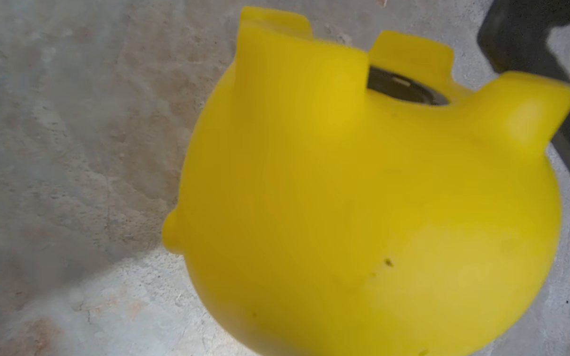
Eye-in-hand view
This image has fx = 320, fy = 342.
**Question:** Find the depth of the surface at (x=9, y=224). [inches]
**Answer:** 4.3

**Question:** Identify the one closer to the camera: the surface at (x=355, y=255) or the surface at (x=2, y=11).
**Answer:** surface at (x=355, y=255)

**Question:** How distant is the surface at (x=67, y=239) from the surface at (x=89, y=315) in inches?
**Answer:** 1.2

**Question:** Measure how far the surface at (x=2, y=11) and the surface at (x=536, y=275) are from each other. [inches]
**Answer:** 6.9

